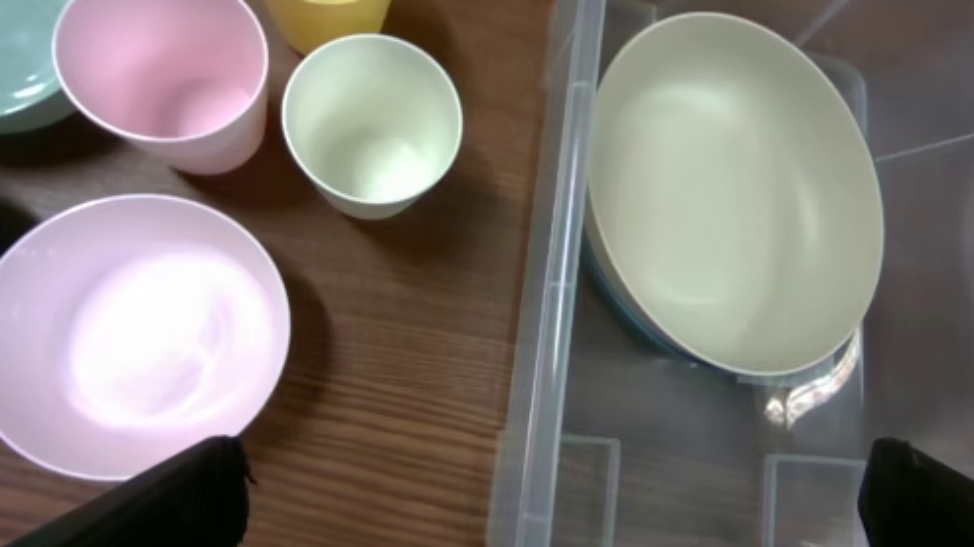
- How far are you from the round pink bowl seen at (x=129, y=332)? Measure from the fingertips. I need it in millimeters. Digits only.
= 292
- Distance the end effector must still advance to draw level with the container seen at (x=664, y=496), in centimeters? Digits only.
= 19.7
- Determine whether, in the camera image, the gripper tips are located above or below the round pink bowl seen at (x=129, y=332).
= below
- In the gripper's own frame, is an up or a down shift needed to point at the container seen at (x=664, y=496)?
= down
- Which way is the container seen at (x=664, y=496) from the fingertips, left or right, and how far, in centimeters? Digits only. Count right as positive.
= 6.1
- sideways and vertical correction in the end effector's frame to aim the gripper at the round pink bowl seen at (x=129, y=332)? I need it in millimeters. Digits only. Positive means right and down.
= (-205, 100)
